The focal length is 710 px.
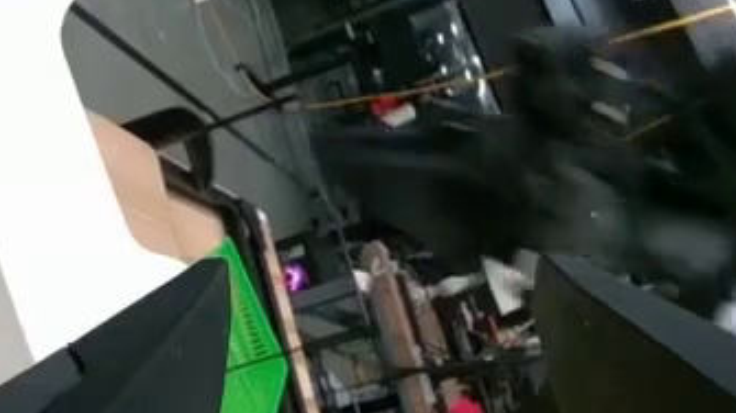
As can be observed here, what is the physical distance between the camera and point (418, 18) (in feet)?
15.540

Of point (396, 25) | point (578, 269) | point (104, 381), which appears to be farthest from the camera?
point (396, 25)

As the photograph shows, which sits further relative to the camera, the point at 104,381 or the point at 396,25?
the point at 396,25

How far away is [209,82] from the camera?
3.976m

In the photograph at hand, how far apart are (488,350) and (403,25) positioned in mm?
2790

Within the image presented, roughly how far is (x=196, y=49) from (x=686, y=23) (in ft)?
10.446

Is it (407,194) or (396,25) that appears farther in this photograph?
(396,25)

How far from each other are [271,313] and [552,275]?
0.812 m

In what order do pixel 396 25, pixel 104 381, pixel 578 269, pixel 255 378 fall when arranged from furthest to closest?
pixel 396 25 → pixel 255 378 → pixel 578 269 → pixel 104 381

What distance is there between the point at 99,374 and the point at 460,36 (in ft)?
15.902

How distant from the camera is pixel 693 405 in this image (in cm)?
7.2

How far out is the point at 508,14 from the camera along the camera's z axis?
15.393 feet

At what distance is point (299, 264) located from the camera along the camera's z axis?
2.951 meters

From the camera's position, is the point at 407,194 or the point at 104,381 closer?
the point at 104,381

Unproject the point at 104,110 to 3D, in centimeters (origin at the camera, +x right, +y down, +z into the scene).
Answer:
(-100.3, -36.3, 262.2)

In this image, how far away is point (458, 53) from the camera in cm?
472.8

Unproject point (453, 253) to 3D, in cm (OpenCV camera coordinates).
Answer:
(3.6, 2.0, 31.5)

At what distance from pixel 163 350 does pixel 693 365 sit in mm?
53

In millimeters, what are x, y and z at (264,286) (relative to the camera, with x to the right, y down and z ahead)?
(-131, 100, 894)

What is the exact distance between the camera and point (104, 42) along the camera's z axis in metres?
2.813

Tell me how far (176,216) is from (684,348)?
26.68 inches

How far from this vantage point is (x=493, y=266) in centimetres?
31.2

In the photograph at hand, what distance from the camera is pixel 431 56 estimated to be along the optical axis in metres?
4.734
